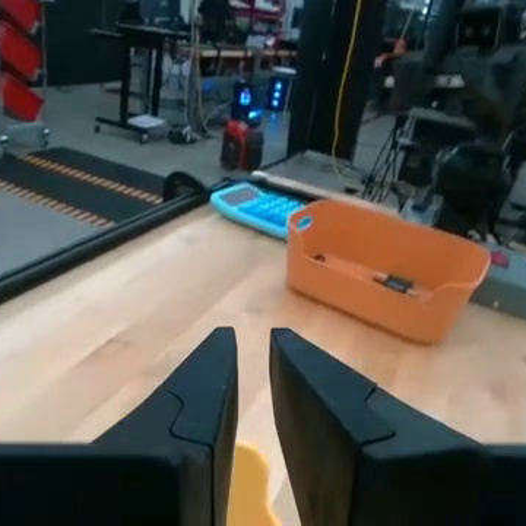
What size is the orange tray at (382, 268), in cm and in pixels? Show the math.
True size: about 18.7 cm
Opposite edges: (287, 239), (468, 299)
Apparent size = sqrt((468 - 287)^2 + (299 - 239)^2) = 191 px
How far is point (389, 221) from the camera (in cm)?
55.8
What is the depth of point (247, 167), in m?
3.686
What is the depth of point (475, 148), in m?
0.628
